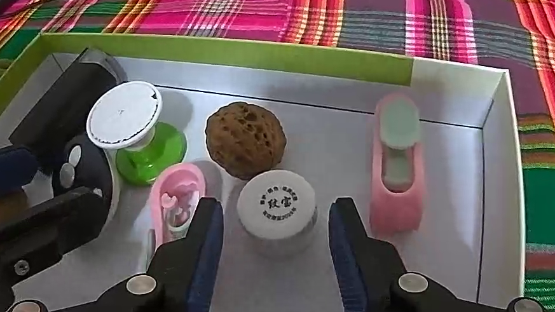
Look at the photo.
Counting pixel rows from the top of the image, which of the walnut or the pink clip has the lower row index?

The walnut.

With x increasing rightward, is the step dx from the image centre to the pink clip positive?

No.

Tapping the pink clip on its right edge sends it which way, away from the centre or toward the centre of the image?

Away from the centre.

